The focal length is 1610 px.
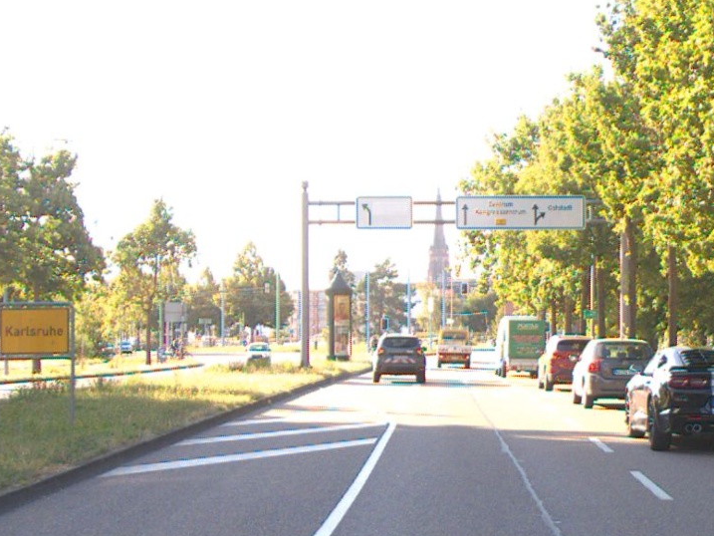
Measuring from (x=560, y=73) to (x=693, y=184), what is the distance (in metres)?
20.5

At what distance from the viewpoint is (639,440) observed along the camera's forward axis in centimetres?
2277

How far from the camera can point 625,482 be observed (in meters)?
16.5

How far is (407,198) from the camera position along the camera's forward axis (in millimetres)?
62216

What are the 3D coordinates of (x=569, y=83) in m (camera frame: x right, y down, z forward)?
(7.52, -6.26, 56.81)

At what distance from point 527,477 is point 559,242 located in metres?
47.9

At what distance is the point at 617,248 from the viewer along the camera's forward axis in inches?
2637

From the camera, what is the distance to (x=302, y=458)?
19.9 meters

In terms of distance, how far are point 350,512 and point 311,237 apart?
49235mm

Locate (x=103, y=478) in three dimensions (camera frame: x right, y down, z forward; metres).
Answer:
(-2.64, 2.11, 17.10)

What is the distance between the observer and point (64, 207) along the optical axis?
77417mm

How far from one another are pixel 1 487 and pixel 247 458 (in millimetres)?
5893

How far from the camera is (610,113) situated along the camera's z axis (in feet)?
152

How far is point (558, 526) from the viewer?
12.9 meters

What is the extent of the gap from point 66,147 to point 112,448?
201ft

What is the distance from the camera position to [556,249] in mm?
64587

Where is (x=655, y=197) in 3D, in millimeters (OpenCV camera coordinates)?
(8465, -1903, 45160)

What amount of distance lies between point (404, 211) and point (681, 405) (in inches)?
1671
